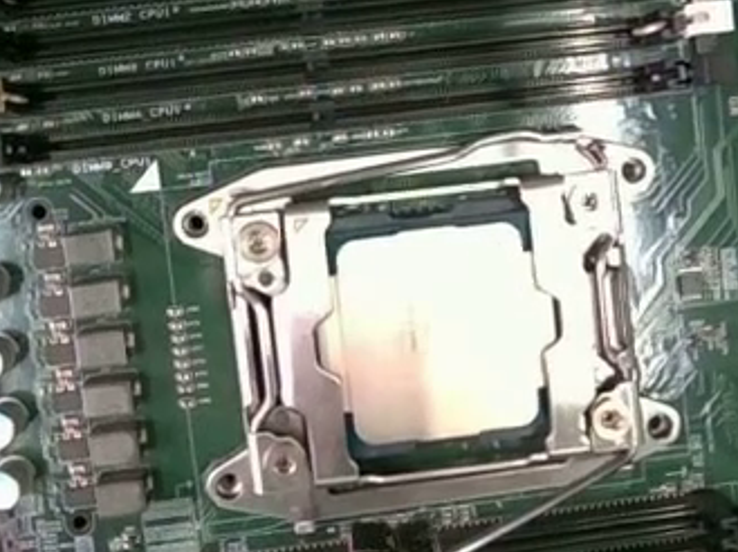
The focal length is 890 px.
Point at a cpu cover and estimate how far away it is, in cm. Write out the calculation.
Location: (281, 333)
Opposite edges: (236, 359), (633, 311)
Size in pixels = √((633 − 236)² + (359 − 311)²) = 400 px
True size ≈ 8.3 cm
Distance from the camera = focal length × true size ÷ size in pixels = 890 × 8.3 ÷ 400 = 18.5 cm
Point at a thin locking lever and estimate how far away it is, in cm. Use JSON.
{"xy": [492, 535], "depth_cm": 18.8}
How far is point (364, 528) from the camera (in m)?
0.15
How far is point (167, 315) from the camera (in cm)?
18.6
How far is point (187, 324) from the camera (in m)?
0.19
